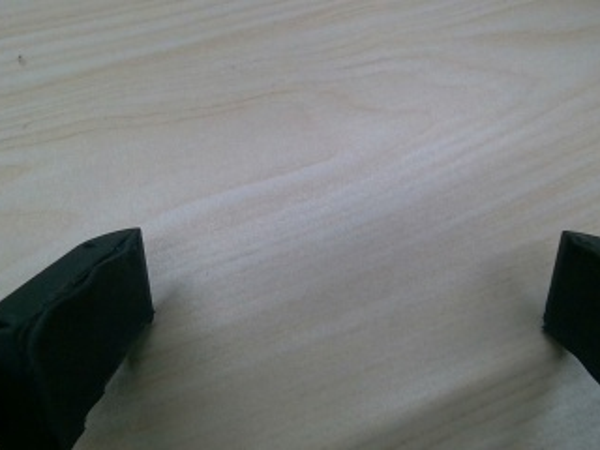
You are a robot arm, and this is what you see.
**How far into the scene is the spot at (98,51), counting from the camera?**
141 mm

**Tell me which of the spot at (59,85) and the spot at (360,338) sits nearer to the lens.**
The spot at (360,338)

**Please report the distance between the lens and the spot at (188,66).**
137 mm

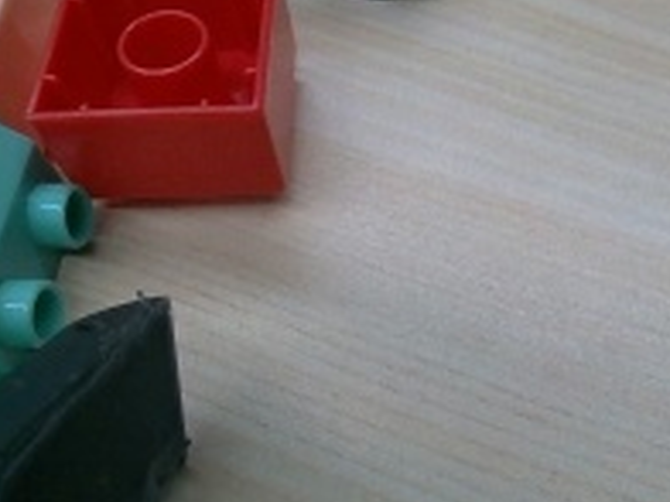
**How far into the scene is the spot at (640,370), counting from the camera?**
100 mm

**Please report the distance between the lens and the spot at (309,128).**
129 mm

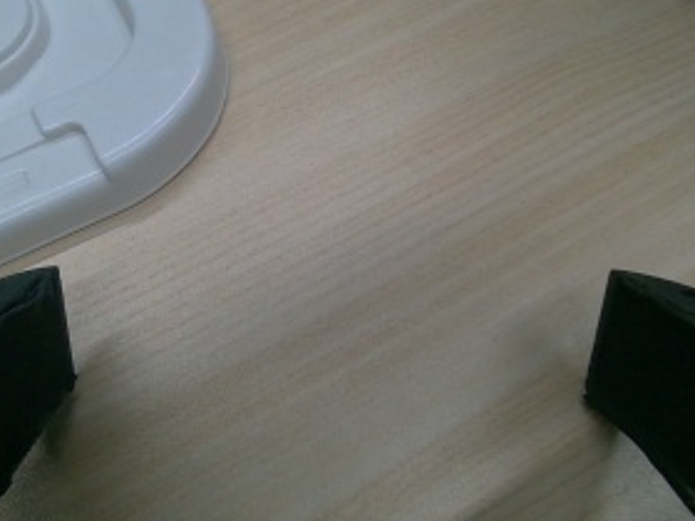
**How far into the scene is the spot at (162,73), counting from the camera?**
117 mm

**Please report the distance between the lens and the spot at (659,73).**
150 mm

